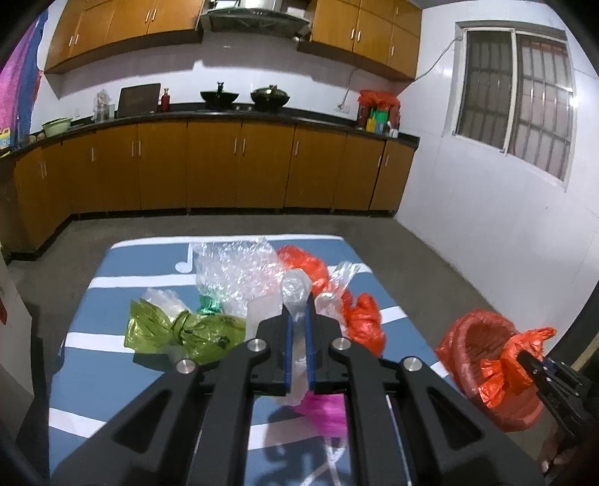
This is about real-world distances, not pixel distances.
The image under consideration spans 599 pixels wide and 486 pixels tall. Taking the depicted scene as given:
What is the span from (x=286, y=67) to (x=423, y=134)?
136.9 cm

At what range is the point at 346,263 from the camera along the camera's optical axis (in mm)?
326

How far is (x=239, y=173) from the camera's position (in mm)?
1519

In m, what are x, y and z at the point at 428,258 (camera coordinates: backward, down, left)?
(-1.580, 0.104, -1.009)

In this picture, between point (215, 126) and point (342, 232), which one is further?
point (342, 232)

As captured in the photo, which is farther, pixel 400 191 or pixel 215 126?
pixel 400 191

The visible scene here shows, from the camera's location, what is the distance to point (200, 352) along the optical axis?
20.1 centimetres

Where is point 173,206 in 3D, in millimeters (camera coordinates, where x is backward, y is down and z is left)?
(-1489, -277, 916)

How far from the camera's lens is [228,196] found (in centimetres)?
158.3

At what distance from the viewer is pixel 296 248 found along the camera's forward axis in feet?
1.270

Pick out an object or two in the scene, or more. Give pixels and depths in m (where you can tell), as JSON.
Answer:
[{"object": "blue-and-white striped table", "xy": [113, 358]}, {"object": "barred window", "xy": [516, 100]}, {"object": "green bag", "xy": [179, 330], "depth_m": 0.198}]

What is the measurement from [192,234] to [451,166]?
1975mm

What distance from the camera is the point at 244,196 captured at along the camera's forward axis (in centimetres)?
162.2

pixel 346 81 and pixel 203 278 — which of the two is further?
pixel 346 81

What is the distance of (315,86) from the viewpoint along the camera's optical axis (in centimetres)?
176.6

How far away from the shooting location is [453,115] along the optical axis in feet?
4.537

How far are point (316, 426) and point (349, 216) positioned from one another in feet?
6.283

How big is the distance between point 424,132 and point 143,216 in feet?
8.046
